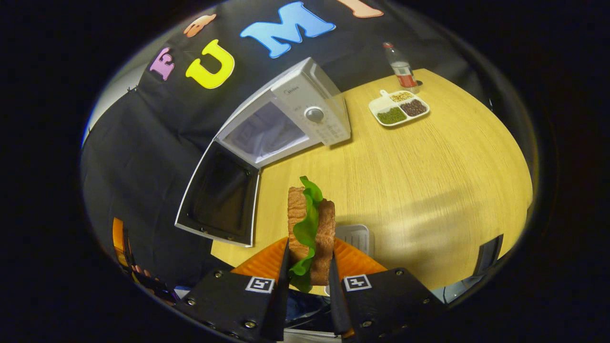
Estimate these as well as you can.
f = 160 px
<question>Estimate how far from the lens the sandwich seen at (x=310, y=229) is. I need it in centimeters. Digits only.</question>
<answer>11.5</answer>
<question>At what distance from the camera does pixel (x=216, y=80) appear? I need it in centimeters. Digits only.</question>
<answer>53.3</answer>
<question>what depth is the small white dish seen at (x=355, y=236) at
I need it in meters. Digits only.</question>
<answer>0.246</answer>
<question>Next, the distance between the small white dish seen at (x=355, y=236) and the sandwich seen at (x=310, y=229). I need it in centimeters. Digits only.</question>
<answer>17.4</answer>
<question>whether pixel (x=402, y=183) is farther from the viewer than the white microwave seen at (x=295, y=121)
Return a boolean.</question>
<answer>false</answer>
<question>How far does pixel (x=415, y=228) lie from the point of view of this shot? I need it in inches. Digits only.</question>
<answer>7.6</answer>
